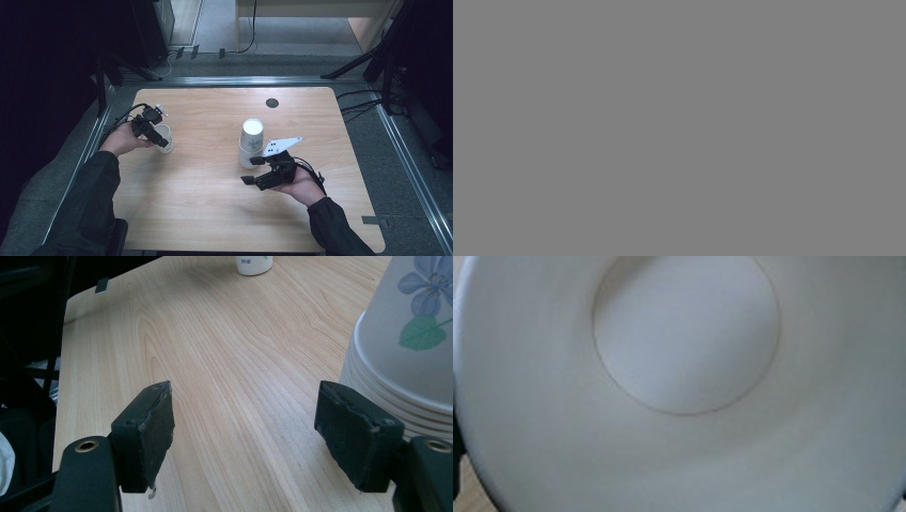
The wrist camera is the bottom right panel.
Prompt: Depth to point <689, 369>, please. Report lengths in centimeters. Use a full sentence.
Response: Relative to the camera, point <689, 369> sits at a depth of 15.1cm.

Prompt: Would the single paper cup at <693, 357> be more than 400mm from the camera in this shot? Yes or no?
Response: no

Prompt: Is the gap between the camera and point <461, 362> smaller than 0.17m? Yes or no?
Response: yes

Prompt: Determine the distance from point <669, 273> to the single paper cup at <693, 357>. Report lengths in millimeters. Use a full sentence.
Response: The segment joining point <669, 273> and the single paper cup at <693, 357> has a length of 25mm.

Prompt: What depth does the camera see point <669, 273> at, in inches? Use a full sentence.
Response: The z-distance from the camera to point <669, 273> is 5.6in.

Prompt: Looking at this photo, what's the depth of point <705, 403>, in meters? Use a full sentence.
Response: From the lens, point <705, 403> is about 0.152m away.

